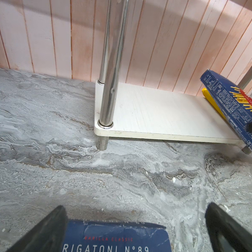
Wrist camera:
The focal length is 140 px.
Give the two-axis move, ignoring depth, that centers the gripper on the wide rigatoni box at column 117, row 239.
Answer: Left by 0.019 m, down by 0.077 m
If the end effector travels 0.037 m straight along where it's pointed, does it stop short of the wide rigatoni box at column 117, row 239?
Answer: No
